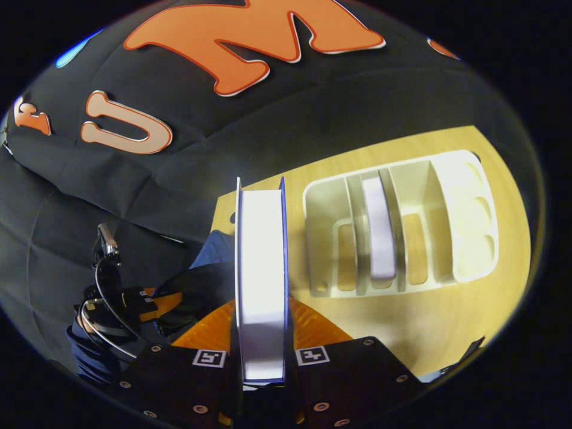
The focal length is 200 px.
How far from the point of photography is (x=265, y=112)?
14.89 inches

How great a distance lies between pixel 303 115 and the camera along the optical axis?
39.5 centimetres

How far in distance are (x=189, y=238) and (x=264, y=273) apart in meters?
1.02

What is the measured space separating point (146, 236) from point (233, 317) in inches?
40.78

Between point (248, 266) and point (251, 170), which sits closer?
point (248, 266)

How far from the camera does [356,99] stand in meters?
0.33

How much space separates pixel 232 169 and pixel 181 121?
0.29 m

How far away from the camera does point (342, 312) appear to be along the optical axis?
392 mm

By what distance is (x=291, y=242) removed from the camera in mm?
559

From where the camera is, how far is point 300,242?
0.55m

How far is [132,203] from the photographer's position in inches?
25.15

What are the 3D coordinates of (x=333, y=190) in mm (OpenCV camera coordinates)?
(99, -55, 381)

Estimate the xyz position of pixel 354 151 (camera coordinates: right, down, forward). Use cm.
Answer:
(23.4, -23.5, 57.8)

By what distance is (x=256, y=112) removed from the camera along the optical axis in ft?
1.23

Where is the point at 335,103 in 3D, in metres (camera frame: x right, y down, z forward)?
(0.122, -0.276, 0.352)

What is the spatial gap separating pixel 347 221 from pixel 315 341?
441 millimetres

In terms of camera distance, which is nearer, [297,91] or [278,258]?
[278,258]

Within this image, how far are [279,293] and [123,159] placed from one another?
0.74 metres

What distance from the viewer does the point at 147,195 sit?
65.2cm

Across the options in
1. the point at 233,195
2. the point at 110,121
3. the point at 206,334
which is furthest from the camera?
the point at 233,195

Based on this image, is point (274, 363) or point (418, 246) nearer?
point (274, 363)

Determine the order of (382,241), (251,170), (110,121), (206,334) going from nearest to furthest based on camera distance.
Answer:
(206,334)
(382,241)
(110,121)
(251,170)
